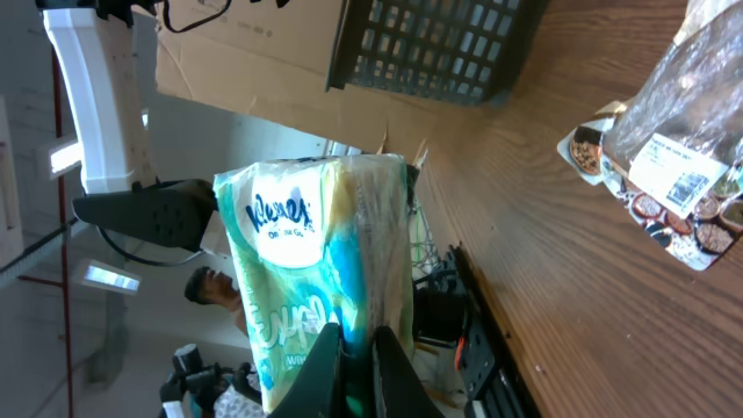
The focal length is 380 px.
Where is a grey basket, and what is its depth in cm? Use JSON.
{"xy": [437, 50], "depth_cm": 54.3}
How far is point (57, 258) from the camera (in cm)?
378.5
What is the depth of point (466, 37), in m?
0.539
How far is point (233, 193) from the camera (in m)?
0.108
